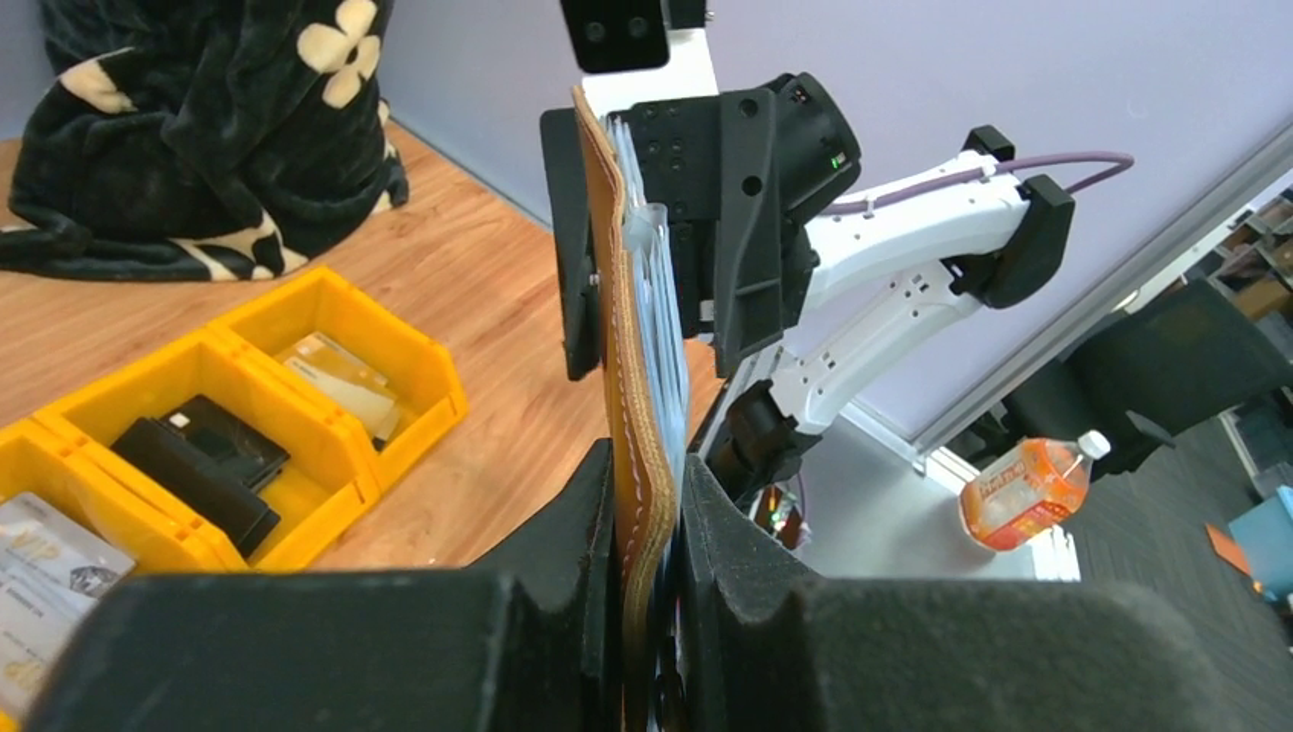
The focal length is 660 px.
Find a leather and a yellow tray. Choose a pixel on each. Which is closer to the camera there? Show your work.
Leather: pixel (644, 484), depth ~ 10.6 cm
Yellow tray: pixel (320, 494), depth ~ 52.7 cm
Comparison: 10.6 < 52.7
Answer: leather
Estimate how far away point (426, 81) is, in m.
0.952
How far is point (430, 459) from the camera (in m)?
0.600
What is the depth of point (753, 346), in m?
0.263
